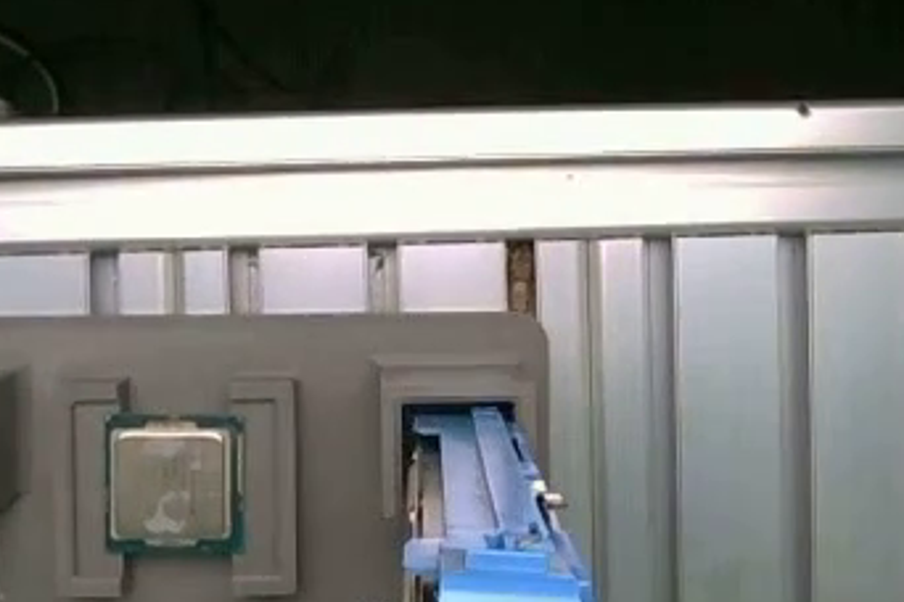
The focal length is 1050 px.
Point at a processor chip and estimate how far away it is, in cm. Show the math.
Position in the image: (173, 473)
Edge pixels: (173, 418), (173, 547)
Span in the image = 547 - 418 = 129 px
True span: about 3.5 cm
Depth = focal length * true span / span in the image = 1050 * 3.5 / 129 = 28.5 cm
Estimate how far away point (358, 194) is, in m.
0.303
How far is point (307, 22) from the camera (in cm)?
113.1
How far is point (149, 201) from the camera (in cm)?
30.1
